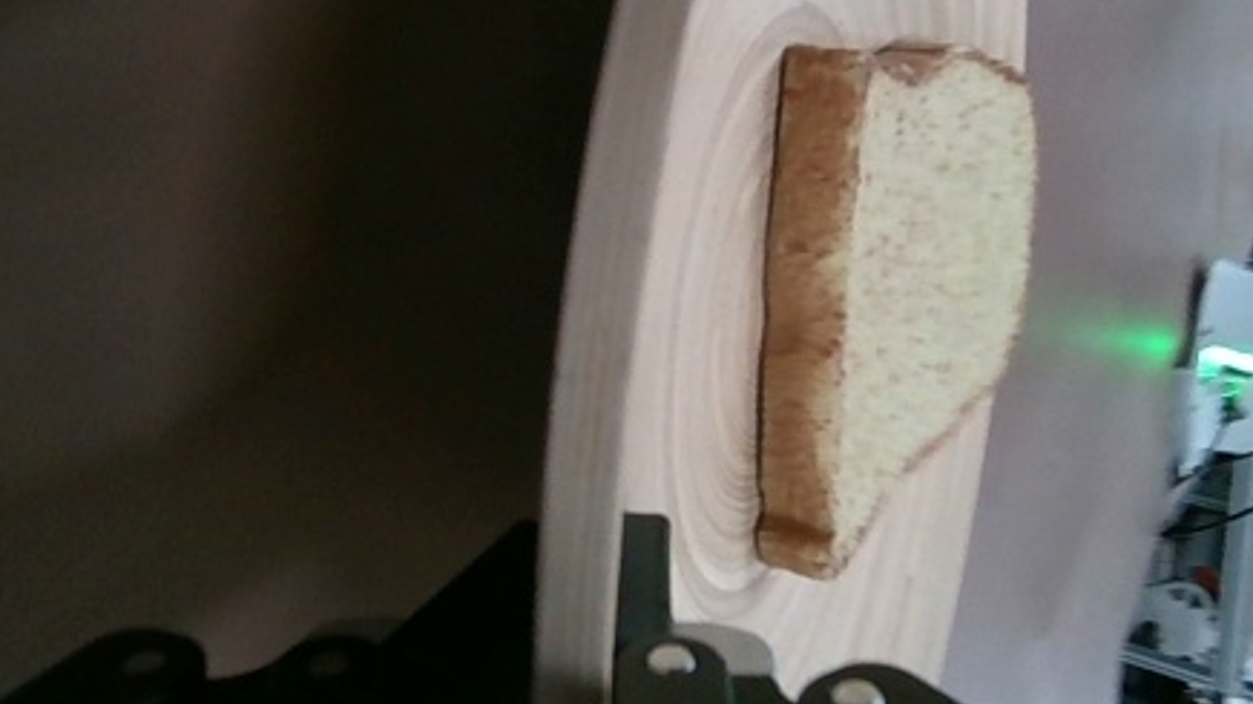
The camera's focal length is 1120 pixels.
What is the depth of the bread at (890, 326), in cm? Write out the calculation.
True span ≈ 10.2 cm
Edge pixels: (875, 512), (914, 48)
Span in pixels = √((914 − 875)² + (512 − 48)²) = 466 px
Distance from the camera = focal length × true span / span in pixels = 1120 × 10.2 / 466 = 24.5 cm
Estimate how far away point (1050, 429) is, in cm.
63.2
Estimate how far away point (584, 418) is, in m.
0.118
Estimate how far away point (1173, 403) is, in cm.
108.4
